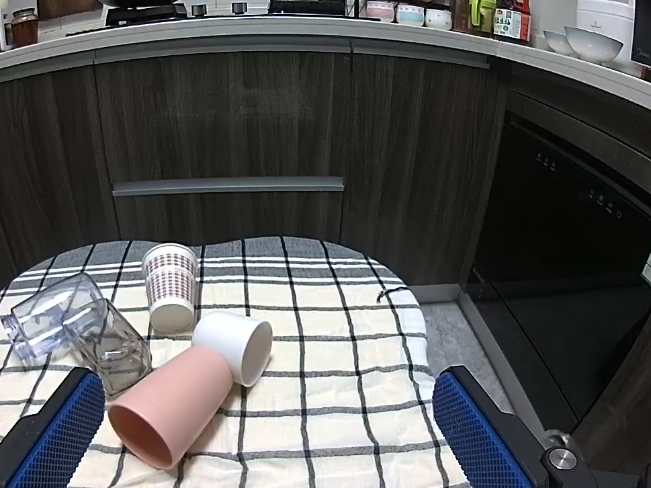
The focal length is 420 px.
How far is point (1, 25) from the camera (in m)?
1.05
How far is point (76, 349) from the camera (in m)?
0.45
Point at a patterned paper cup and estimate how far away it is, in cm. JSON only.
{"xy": [170, 287], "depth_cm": 46.7}
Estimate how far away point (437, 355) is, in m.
1.07
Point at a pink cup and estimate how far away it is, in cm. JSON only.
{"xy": [170, 411], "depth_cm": 30.7}
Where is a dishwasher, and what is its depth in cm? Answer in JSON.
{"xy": [578, 263], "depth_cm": 63.9}
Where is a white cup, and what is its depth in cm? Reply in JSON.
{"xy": [233, 345], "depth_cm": 37.9}
